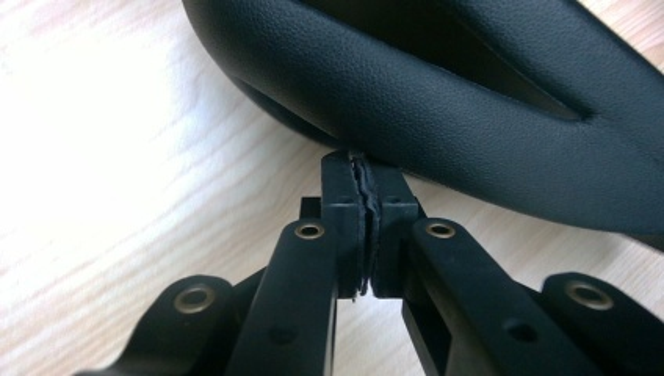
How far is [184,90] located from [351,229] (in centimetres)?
12.5

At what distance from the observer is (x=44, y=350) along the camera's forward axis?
146 millimetres

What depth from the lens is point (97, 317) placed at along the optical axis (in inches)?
5.90

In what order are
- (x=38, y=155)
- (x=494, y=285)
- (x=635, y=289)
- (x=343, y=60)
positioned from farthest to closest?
(x=635, y=289)
(x=38, y=155)
(x=343, y=60)
(x=494, y=285)

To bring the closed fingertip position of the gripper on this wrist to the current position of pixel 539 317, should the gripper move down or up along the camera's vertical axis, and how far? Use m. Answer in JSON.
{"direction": "down", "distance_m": 0.018}

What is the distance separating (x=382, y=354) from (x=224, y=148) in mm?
125

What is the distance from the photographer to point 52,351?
146 millimetres

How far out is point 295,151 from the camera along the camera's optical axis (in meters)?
0.169

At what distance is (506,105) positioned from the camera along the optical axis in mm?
89

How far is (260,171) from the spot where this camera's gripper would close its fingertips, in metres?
0.071

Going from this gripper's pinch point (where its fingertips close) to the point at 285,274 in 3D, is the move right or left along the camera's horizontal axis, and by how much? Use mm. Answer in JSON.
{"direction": "left", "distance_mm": 19}

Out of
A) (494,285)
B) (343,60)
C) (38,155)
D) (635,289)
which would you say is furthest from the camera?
(635,289)

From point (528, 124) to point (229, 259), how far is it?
0.433 feet

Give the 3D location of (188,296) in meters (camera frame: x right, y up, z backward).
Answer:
(-0.027, -0.020, -0.063)

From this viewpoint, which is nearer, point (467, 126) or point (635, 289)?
point (467, 126)

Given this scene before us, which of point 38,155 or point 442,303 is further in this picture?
point 38,155

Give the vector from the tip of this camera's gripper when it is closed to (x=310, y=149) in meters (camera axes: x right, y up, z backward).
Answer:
(-0.021, 0.021, -0.059)

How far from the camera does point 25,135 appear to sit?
155 mm

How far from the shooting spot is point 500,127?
89 mm

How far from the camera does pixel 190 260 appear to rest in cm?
15.7

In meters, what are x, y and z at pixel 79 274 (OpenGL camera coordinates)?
(-0.114, -0.039, -0.151)

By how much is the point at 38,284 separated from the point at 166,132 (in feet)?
0.284

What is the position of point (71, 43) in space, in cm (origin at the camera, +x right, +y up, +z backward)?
(-12.6, 7.0, -16.2)

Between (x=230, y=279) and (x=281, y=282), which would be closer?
(x=281, y=282)

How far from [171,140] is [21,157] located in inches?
2.60

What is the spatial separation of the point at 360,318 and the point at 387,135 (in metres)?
0.105

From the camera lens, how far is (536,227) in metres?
0.179
